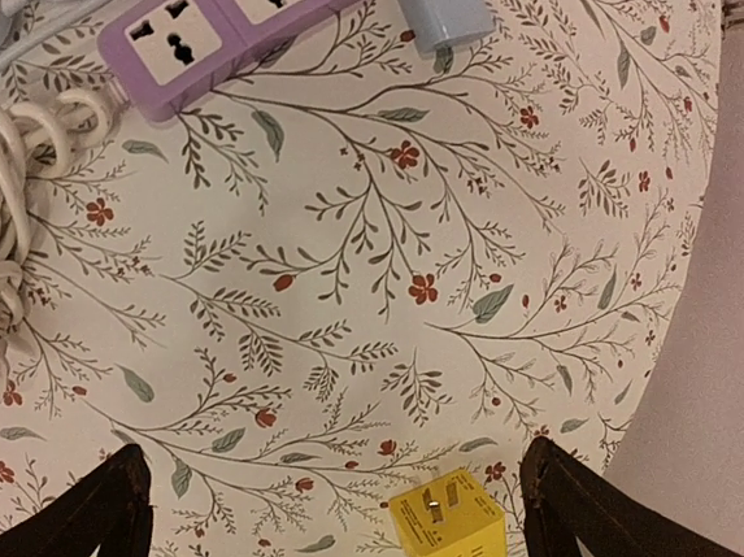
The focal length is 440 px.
Q: Sideways distance, fingertips to the light blue plug adapter? Use cm.
A: 6.0 centimetres right
Q: How far away along the pointing direction is the light blue plug adapter from the gripper fingertips? Use cm.
A: 17.3 centimetres
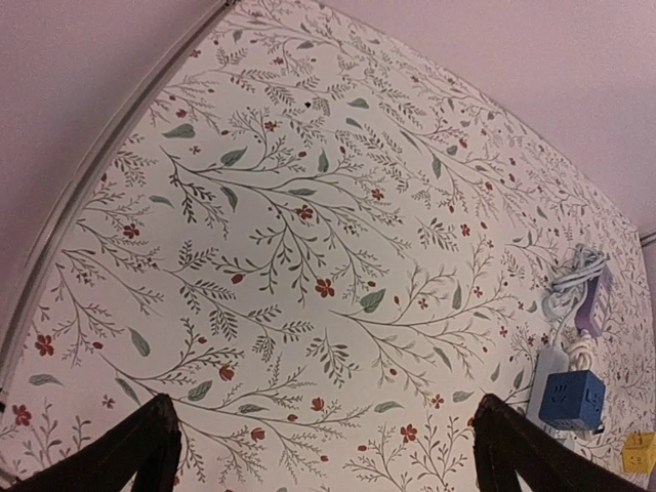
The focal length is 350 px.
Q: Sideways distance, fingertips to the blue cube seen at (574,400)? Use cm.
A: 27.5 centimetres right
Q: How far away along the pointing direction is the blue cube seen at (574,400) from the gripper fingertips? Use cm.
A: 12.8 centimetres
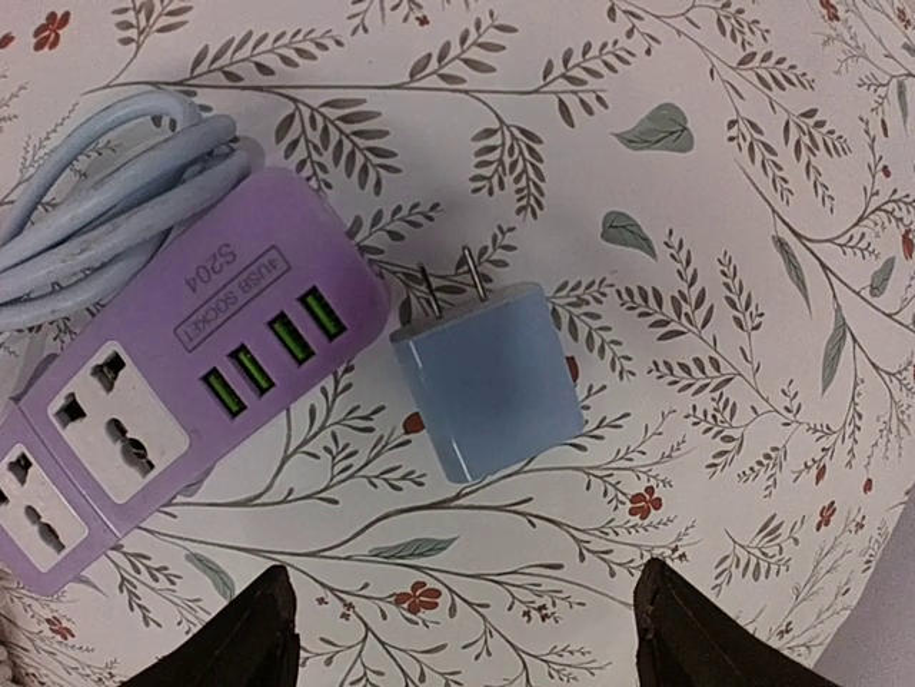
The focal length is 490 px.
Q: Sideways distance, fingertips to the purple power strip? Use cm.
A: 6.7 centimetres left
Q: How far away along the pointing direction is the pale blue plug from the gripper fingertips? Use cm.
A: 4.3 centimetres
